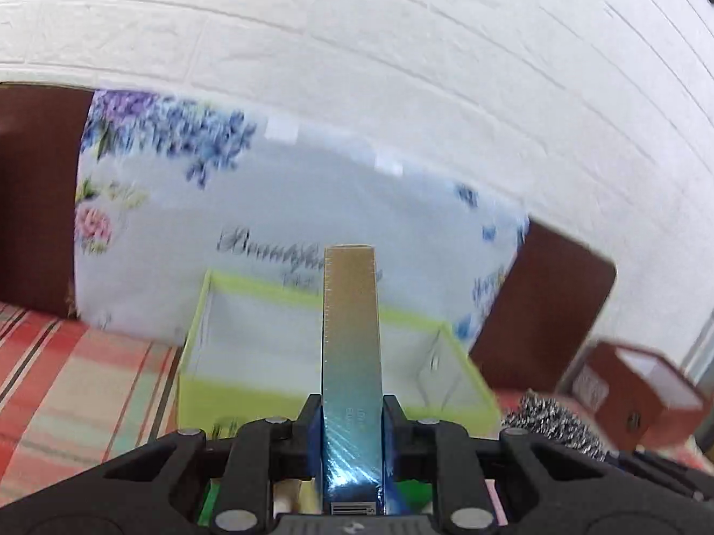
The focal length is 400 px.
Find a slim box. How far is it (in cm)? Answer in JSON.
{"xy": [351, 351], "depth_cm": 14.1}
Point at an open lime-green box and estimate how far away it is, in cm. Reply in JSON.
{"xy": [272, 400], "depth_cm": 27.7}
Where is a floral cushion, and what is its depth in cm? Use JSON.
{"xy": [277, 201], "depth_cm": 36.3}
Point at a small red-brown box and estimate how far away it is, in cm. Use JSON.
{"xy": [643, 393], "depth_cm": 46.9}
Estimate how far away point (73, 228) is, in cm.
32.8
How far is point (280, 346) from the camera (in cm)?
43.4
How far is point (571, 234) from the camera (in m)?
0.47
